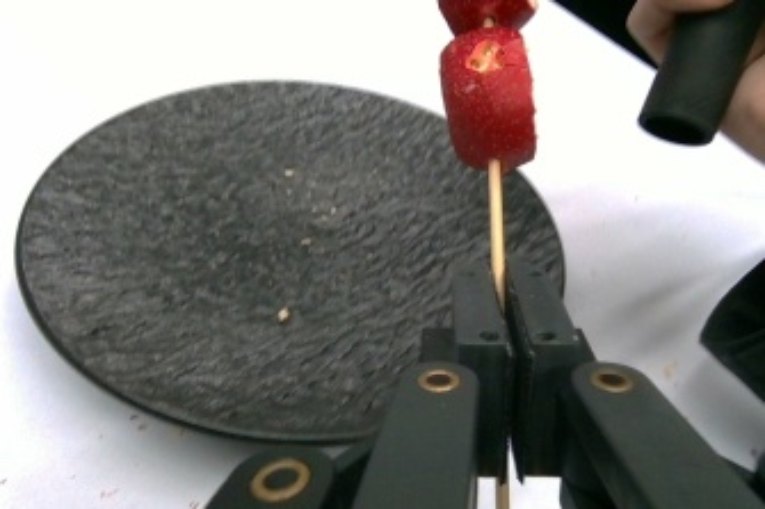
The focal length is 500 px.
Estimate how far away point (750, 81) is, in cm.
15.1
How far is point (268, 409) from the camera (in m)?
0.15
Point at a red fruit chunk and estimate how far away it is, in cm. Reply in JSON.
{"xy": [482, 69], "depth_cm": 9.7}
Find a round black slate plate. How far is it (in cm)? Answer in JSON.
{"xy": [254, 199], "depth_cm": 21.9}
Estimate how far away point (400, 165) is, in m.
0.26
